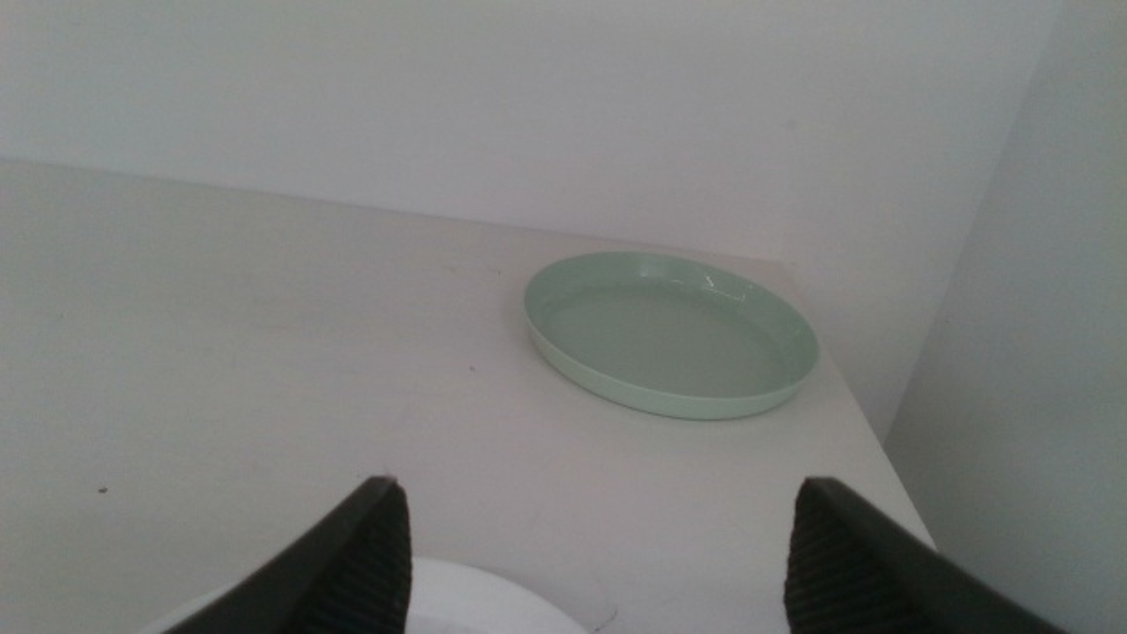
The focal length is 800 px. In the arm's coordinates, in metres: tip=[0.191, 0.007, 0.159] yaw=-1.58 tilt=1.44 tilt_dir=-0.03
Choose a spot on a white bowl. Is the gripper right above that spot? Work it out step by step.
White bowl: pixel (462, 597)
Spot straight below the gripper: below the picture
Offset right in the picture ~ -0.024 m
Offset up in the picture ~ 0.124 m
Picture right, in the arm's axes = (cos(yaw), sin(yaw)) = (cos(-1.58), sin(-1.58)) = (-0.009, -1.000)
Picture up, in the arm's axes = (-sin(yaw), cos(yaw)) = (1.000, -0.009)
Move = offset right * picture right + offset up * picture up = -0.024 * (-0.009, -1.000) + 0.124 * (1.000, -0.009) = (0.124, 0.023) m
New position = tip + move = (0.191, 0.007) + (0.124, 0.023) = (0.315, 0.030) m
Distance to move = sqrt(0.124**2 + 0.023**2) = 0.126 m
Lined up (within 0.02 m)? 0.126 >= 0.02, so no
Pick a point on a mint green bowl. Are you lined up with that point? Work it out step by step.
Mint green bowl: pixel (671, 331)
Spot straight below the gripper: below the picture
Offset right in the picture ~ 0.088 m
Offset up in the picture ~ 0.375 m
Picture right, in the arm's axes = (cos(yaw), sin(yaw)) = (cos(-1.58), sin(-1.58)) = (-0.009, -1.000)
Picture up, in the arm's axes = (-sin(yaw), cos(yaw)) = (1.000, -0.009)
Move = offset right * picture right + offset up * picture up = 0.088 * (-0.009, -1.000) + 0.375 * (1.000, -0.009) = (0.374, -0.091) m
New position = tip + move = (0.191, 0.007) + (0.374, -0.091) = (0.565, -0.084) m
Distance to move = sqrt(0.374**2 + (-0.091)**2) = 0.385 m
Lined up (within 0.02 m)? 0.385 >= 0.02, so no
